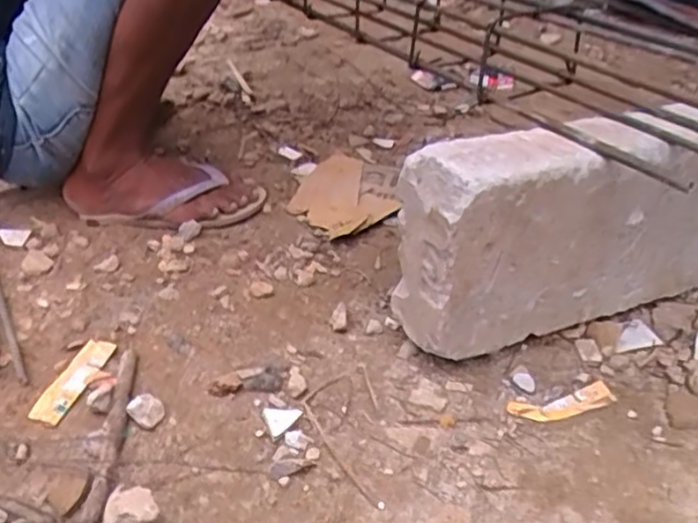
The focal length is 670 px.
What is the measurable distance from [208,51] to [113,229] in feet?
3.44

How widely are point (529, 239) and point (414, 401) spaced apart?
0.634ft

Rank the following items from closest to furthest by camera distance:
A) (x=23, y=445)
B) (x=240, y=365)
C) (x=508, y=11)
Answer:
(x=23, y=445) → (x=240, y=365) → (x=508, y=11)

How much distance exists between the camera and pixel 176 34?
0.89m

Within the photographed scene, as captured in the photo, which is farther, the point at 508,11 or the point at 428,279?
the point at 508,11

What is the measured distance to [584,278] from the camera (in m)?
0.70

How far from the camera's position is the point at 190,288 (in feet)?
2.76

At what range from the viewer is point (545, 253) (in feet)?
2.17

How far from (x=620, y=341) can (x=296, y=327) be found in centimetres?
35.9

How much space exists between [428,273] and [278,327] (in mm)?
211

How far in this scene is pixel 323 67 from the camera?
157.3 cm

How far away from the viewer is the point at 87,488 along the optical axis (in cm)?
57.4

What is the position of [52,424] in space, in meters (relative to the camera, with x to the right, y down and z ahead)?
(-0.286, 0.158, 0.643)

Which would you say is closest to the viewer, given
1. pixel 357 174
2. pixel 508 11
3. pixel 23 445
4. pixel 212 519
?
pixel 212 519

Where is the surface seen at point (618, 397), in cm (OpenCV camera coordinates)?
(26.8, 13.5, 66.9)

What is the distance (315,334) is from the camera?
75.9cm

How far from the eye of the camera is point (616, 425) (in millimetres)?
633

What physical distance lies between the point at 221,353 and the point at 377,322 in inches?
7.05

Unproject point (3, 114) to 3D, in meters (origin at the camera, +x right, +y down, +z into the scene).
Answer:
(-0.427, -0.182, 0.823)

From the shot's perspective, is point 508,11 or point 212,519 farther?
point 508,11

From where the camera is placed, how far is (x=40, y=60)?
0.81 m

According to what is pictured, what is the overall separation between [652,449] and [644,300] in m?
0.22

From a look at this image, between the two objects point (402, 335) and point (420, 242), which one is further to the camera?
point (402, 335)
